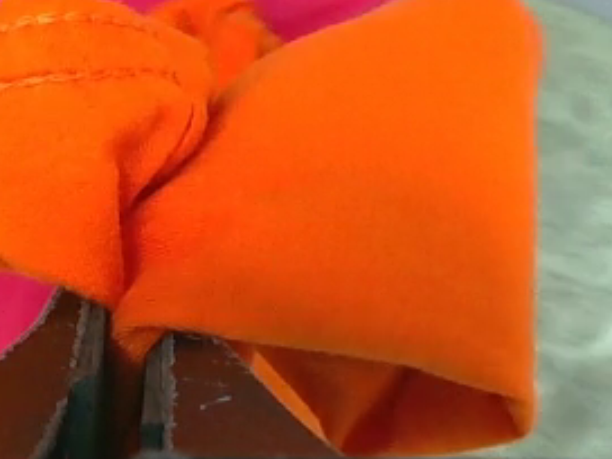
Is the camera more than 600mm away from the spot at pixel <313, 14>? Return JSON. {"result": false}
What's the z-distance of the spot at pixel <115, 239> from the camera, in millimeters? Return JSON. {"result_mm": 113}
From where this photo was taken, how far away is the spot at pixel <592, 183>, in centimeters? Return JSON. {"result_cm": 37.7}
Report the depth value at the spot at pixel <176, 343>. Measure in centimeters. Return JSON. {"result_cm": 10.4}
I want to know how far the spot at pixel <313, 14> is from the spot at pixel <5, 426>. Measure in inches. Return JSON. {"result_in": 11.4}
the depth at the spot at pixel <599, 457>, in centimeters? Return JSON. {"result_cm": 37.1}
